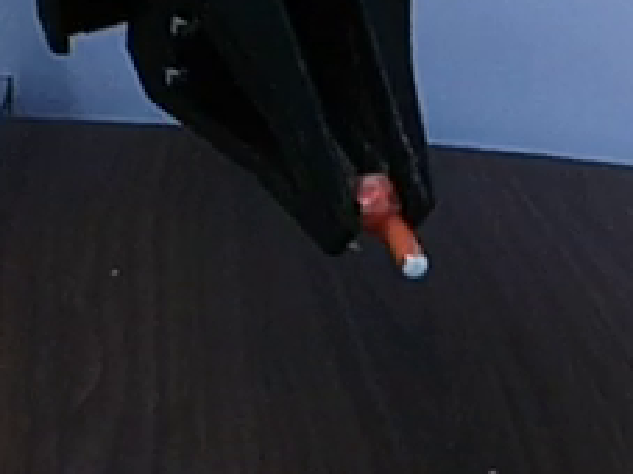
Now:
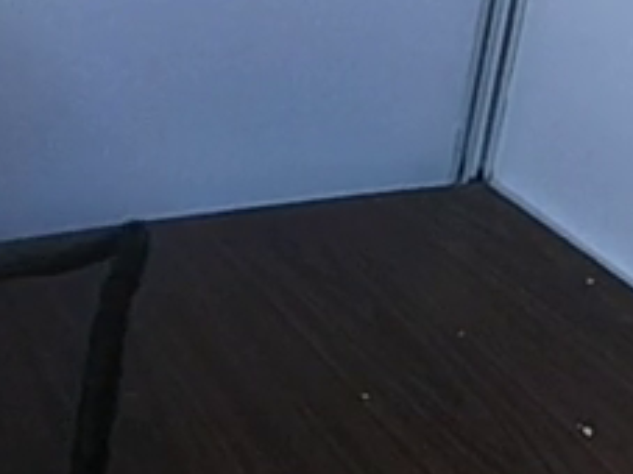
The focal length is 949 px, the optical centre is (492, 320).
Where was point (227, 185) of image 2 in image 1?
[527, 130]
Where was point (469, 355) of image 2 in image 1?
out of view
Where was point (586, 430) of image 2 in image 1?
out of view
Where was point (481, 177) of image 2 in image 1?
out of view
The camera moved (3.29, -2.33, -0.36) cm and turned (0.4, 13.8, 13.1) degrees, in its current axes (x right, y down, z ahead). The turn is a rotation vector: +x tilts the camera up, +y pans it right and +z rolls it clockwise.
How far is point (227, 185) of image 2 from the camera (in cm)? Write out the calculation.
In image 1: (527, 130)
Lens distortion: too large to triangulate
Depth ~ 83.1 cm
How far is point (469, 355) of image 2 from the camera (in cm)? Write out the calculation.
In image 1: out of view, so can't triangulate
Depth ~ 65.4 cm
